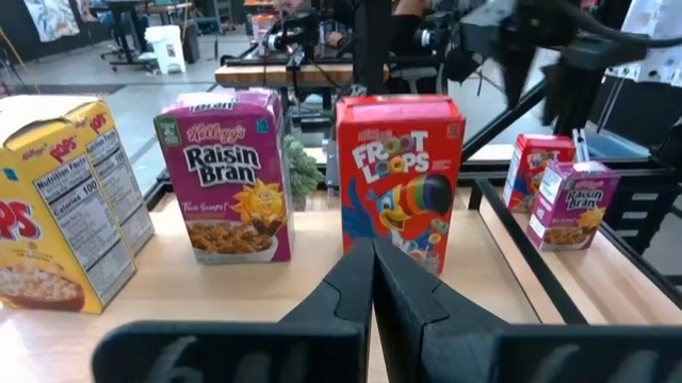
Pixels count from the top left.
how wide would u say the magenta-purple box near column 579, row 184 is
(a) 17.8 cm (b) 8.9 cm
(b)

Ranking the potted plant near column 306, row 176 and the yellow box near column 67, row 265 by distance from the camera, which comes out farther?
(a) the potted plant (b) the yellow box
(a)

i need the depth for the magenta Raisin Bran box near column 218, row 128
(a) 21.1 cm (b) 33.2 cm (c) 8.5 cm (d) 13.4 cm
(a)

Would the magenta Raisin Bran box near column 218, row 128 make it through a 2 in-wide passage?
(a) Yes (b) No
(b)

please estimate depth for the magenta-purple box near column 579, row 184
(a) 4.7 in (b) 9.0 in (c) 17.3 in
(c)

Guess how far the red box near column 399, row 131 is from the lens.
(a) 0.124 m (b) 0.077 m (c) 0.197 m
(c)

